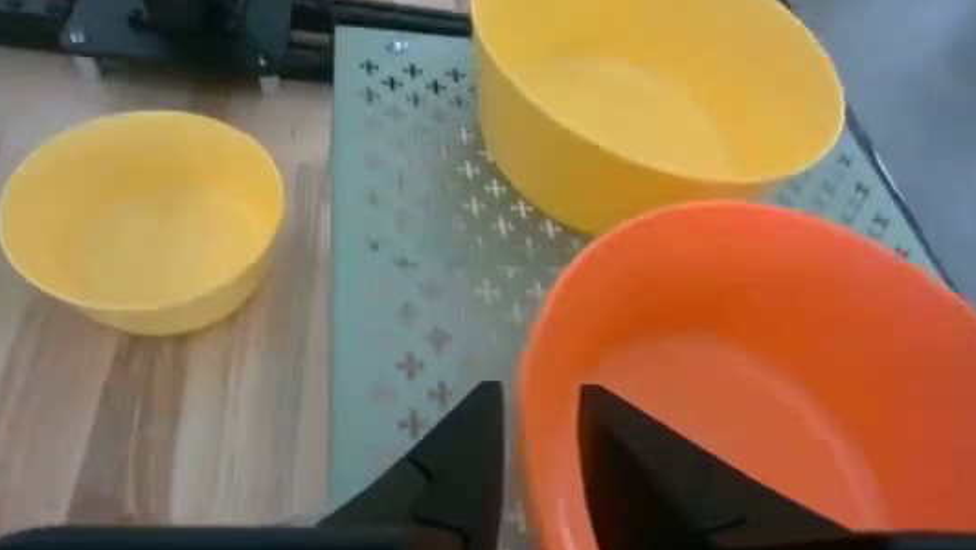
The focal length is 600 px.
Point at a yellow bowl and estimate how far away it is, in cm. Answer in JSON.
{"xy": [140, 216], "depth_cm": 31.3}
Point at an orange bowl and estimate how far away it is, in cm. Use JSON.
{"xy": [745, 317], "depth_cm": 16.4}
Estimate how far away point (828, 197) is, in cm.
22.5
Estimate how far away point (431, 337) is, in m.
0.16
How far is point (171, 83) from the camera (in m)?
0.37
